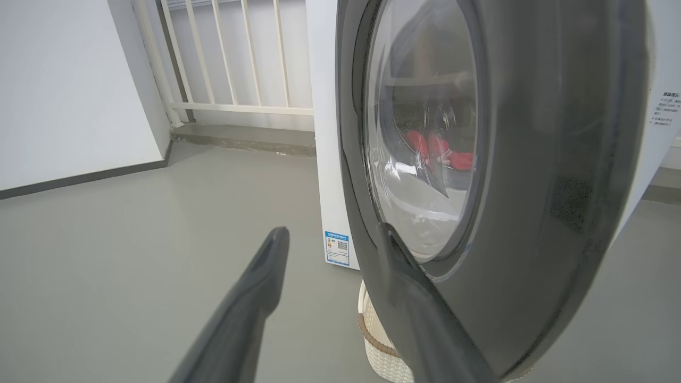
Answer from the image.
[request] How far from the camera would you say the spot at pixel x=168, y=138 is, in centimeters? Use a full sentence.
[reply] From the lens, the spot at pixel x=168, y=138 is about 139.4 centimeters away.
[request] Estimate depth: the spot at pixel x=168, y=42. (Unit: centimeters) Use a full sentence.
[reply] Seen from the camera, the spot at pixel x=168, y=42 lies at a depth of 123.2 centimeters.
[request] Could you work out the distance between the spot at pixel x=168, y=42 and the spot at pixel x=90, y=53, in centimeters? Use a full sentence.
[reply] The spot at pixel x=168, y=42 and the spot at pixel x=90, y=53 sit about 32.7 centimeters from each other.
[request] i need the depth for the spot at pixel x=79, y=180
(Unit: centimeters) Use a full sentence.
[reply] From the viewpoint of this photo, the spot at pixel x=79, y=180 is 122.5 centimeters away.
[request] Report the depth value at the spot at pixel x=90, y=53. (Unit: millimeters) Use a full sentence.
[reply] The range from the camera to the spot at pixel x=90, y=53 is 1038 millimeters.
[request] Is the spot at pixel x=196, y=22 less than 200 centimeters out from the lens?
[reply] Yes.
